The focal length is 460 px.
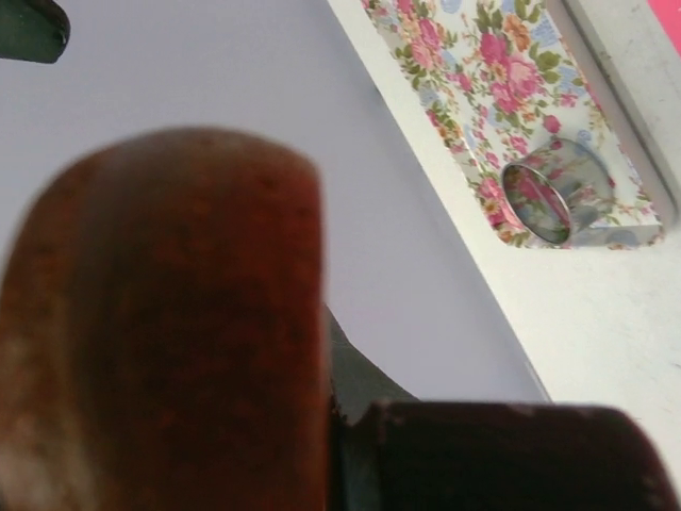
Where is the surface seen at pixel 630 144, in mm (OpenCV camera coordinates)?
(166, -64, 276)

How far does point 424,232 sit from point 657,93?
42.3 cm

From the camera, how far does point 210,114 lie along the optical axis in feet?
1.981

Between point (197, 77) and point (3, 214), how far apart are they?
30.7cm

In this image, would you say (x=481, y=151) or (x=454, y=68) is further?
(x=481, y=151)

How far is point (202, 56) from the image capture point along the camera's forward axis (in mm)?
598

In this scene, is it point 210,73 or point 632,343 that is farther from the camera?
point 210,73

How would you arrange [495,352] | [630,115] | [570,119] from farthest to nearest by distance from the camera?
[495,352]
[570,119]
[630,115]

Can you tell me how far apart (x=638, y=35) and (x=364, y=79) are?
43.5 centimetres

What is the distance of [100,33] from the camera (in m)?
0.573

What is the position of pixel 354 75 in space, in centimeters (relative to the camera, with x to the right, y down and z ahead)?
(1.8, -24.7, 63.6)

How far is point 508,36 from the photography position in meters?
0.321

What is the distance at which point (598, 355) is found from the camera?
468 mm

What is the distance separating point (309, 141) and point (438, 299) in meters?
0.292

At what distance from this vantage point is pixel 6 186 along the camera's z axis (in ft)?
1.820

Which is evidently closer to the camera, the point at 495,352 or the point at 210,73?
the point at 210,73

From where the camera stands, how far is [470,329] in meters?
0.690

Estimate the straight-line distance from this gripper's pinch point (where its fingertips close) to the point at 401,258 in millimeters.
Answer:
526

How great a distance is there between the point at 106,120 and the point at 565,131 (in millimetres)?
533

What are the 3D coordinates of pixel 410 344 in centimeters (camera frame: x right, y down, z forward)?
(9.9, 12.9, 67.5)

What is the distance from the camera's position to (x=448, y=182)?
22.27 inches

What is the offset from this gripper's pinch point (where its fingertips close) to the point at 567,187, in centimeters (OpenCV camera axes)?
(16.3, -6.3, 16.1)

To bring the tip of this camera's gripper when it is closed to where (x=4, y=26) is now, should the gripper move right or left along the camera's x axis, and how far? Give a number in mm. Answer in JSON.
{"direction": "left", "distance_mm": 67}

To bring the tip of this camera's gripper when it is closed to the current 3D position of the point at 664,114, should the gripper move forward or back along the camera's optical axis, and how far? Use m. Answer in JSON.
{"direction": "forward", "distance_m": 0.105}

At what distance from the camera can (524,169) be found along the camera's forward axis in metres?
0.341

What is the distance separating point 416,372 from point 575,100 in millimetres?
466

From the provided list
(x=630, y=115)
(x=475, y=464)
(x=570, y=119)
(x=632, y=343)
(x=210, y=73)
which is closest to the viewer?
(x=475, y=464)
